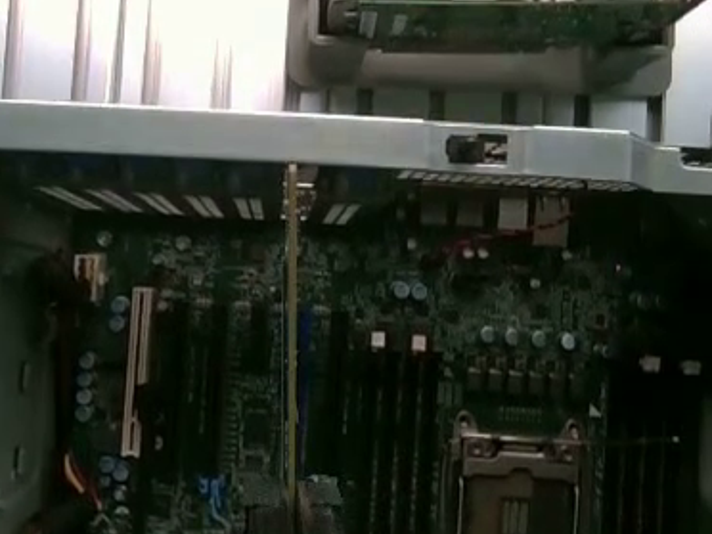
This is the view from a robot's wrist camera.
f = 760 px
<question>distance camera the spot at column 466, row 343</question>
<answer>From the lens, the spot at column 466, row 343 is about 40.0 centimeters away.</answer>
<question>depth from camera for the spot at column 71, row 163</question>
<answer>From the lens, the spot at column 71, row 163 is about 26.7 centimeters away.</answer>
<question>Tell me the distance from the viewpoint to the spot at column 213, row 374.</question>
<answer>From where the picture was taken, the spot at column 213, row 374 is about 38.5 centimeters away.</answer>
